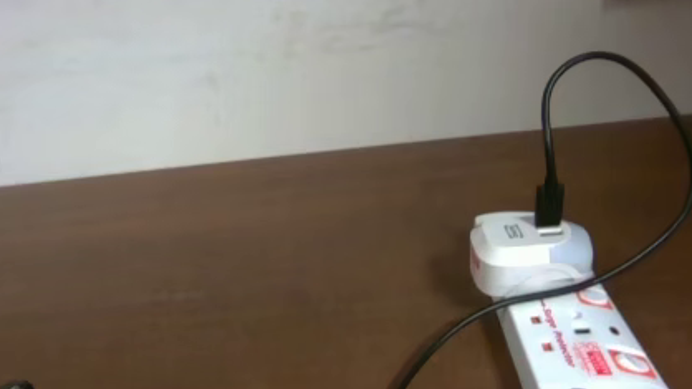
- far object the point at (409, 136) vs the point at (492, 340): point at (409, 136)
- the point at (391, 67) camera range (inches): 23.1
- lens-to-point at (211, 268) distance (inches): 16.9
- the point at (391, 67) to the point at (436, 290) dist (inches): 11.3
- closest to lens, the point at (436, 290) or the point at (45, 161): point at (436, 290)
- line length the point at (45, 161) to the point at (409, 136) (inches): 16.7
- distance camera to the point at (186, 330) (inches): 14.4
